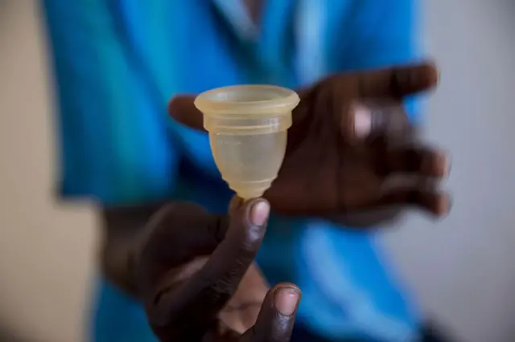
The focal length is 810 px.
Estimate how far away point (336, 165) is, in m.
0.493
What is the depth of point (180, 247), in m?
0.389
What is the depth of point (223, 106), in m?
0.321
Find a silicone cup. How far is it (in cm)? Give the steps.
Position in the image: (248, 133)
Edge pixels: (246, 85), (249, 198)
Size in the image = sqrt((249 - 246)**2 + (198 - 85)**2) = 113 px
True size ~ 4.7 cm
Distance from the camera = focal length * true size / size in the image = 810 * 4.7 / 113 = 33.7 cm
